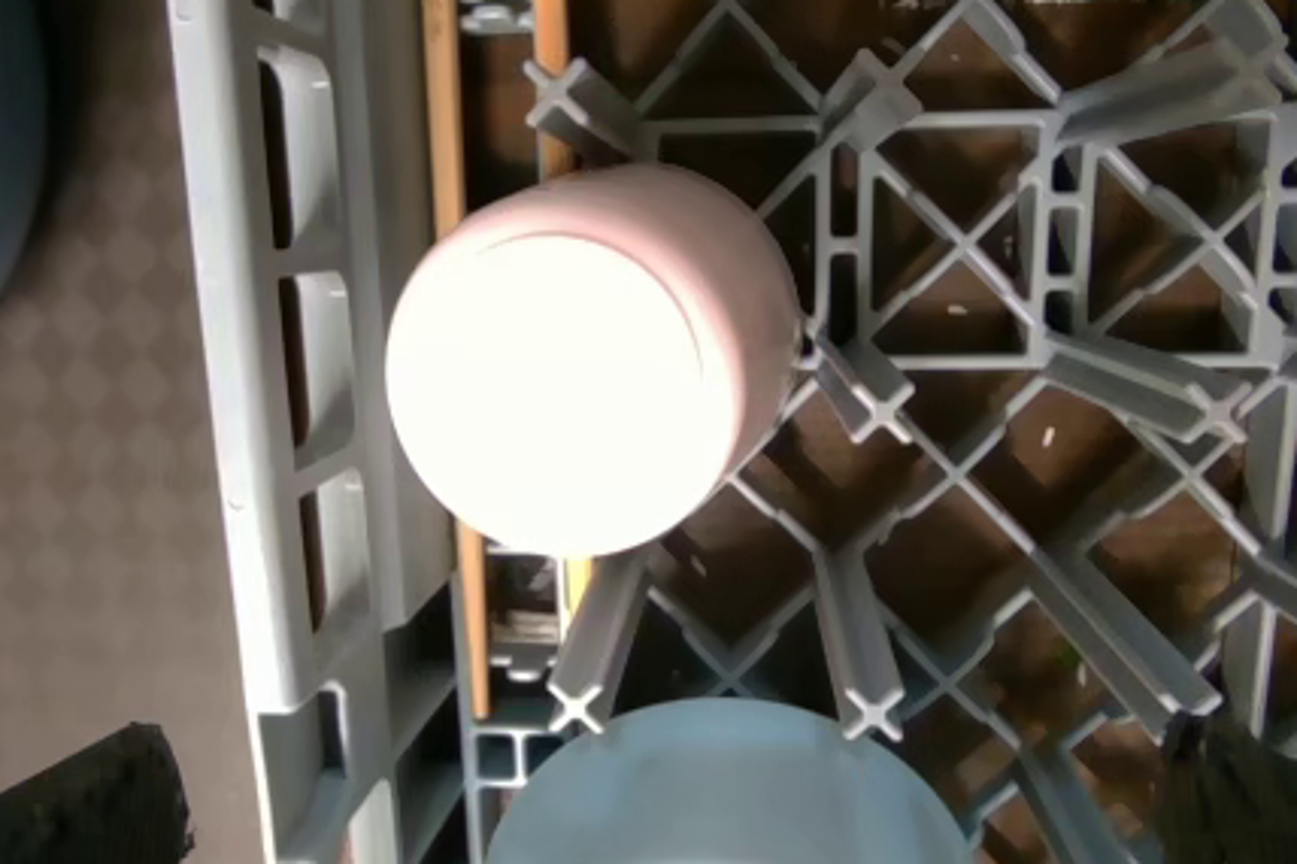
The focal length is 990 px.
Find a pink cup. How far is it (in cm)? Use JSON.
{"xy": [583, 362], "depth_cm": 14.7}
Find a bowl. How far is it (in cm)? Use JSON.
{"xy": [719, 862], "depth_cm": 18.4}
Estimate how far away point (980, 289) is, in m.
0.238
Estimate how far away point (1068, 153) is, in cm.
22.3
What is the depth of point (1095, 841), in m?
0.216
